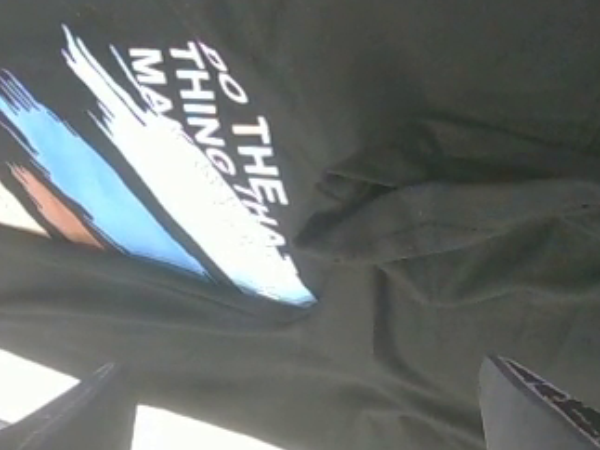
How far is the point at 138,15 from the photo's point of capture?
24.5cm

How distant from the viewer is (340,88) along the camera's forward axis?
214 millimetres

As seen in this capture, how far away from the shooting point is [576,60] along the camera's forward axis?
16.9cm

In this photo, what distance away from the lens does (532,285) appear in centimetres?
20.5

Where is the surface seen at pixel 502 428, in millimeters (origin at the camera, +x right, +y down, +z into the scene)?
(37, 37, 128)

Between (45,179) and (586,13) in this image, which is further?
(45,179)

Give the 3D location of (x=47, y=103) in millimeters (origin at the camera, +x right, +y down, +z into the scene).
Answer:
(-105, -50, 306)

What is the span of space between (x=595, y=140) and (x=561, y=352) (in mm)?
77

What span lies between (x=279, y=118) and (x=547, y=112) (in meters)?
0.088

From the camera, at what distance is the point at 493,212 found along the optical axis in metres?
0.198

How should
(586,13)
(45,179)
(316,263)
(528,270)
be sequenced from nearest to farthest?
(586,13)
(528,270)
(316,263)
(45,179)

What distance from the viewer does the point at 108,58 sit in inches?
10.51

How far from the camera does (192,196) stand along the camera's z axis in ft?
0.947

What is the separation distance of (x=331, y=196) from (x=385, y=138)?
24 millimetres

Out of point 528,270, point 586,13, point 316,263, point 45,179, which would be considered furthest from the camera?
point 45,179

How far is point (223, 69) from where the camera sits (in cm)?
23.8

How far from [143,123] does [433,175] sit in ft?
0.399

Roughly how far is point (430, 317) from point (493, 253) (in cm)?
4.5

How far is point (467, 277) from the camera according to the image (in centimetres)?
21.7

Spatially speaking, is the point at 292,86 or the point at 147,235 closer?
the point at 292,86

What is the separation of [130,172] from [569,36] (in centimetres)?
18.9

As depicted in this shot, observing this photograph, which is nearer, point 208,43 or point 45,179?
point 208,43

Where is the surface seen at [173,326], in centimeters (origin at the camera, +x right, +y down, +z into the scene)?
(-6.1, 4.9, 34.6)
